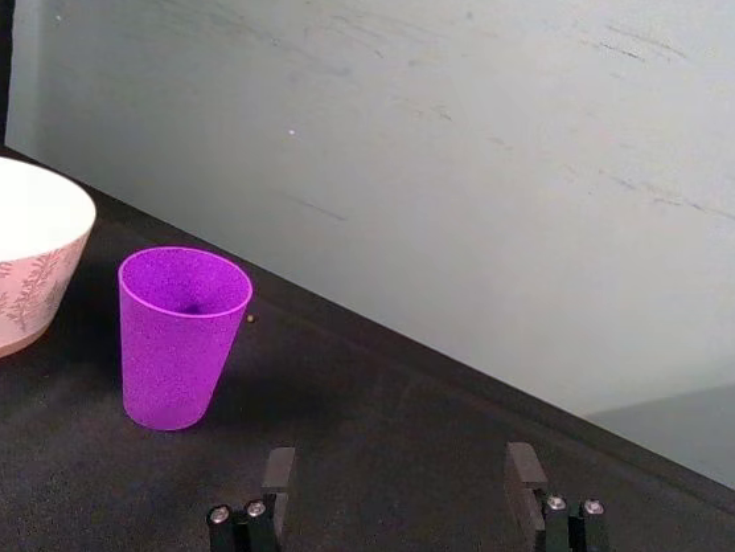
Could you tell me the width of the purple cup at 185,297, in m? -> 0.052 m
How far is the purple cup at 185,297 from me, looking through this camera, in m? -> 0.292 m
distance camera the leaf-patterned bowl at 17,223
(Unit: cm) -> 32.9 cm
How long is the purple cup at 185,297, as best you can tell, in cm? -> 9.5 cm
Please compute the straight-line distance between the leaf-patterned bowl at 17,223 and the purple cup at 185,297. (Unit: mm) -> 134 mm
